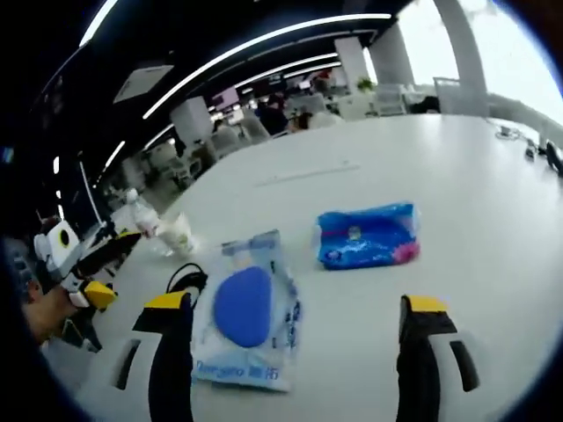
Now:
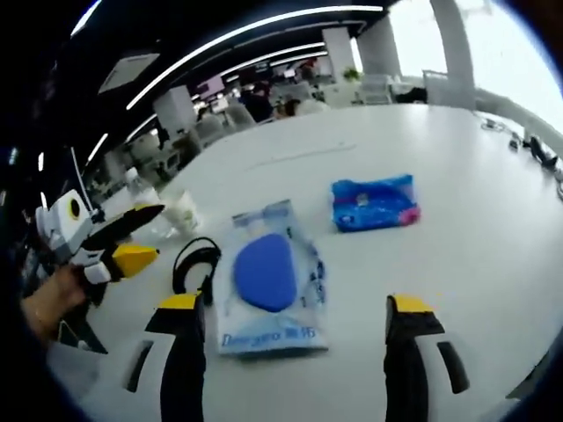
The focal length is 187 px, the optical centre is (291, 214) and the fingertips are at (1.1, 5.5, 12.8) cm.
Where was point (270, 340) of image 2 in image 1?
[234, 374]
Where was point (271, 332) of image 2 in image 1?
[237, 367]
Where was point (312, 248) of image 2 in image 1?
[292, 287]
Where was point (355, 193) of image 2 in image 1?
[346, 226]
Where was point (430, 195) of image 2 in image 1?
[438, 213]
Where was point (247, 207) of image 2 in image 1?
[240, 234]
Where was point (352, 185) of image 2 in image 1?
[341, 217]
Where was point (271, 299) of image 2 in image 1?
[244, 334]
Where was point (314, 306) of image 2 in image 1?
[283, 348]
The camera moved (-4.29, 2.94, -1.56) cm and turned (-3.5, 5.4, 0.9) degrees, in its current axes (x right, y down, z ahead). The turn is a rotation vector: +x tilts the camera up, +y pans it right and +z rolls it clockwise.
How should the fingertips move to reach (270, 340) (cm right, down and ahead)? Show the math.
In image 1: (234, 374)
Lens distortion: too large to triangulate
Estimated depth ≈ 13.8 cm
Right of the camera ≈ -1.9 cm
Down from the camera ≈ 11.1 cm
Offset = (right, down, depth) - fingertips = (-1.9, 11.1, 13.8) - (1.1, 5.5, 12.8) = (-3.0, 5.6, 1.0) cm
Is that point where the fingertips would close? no
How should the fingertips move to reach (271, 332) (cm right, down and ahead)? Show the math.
In image 1: (237, 367)
Lens distortion: too large to triangulate
Estimated depth ≈ 14.7 cm
Right of the camera ≈ -1.8 cm
Down from the camera ≈ 10.9 cm
Offset = (right, down, depth) - fingertips = (-1.8, 10.9, 14.7) - (1.1, 5.5, 12.8) = (-2.9, 5.4, 1.9) cm
Is that point where the fingertips would close? no
